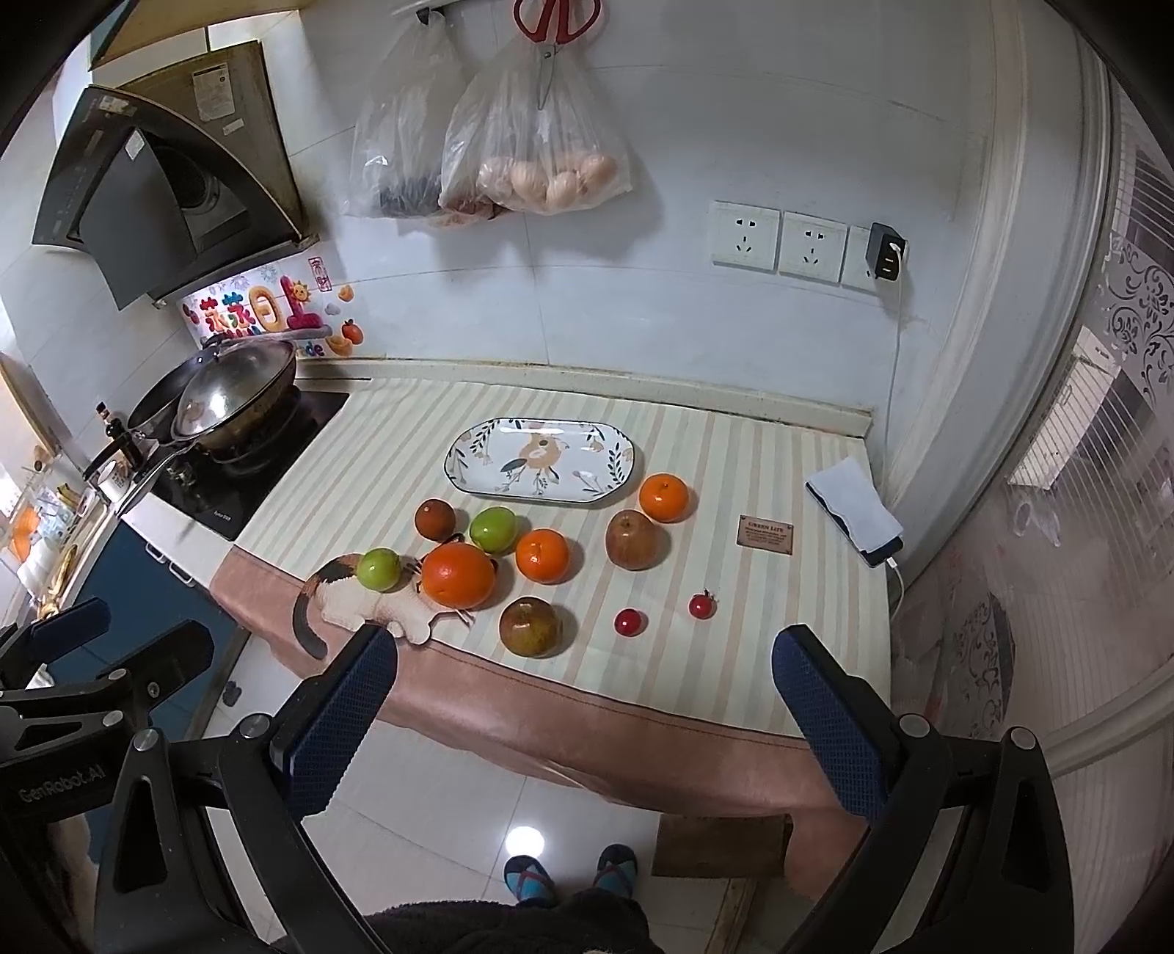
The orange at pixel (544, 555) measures 6.4 cm across.
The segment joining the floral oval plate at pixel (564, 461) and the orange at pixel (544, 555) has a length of 19.0 cm.
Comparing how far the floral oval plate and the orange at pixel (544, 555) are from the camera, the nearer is the orange.
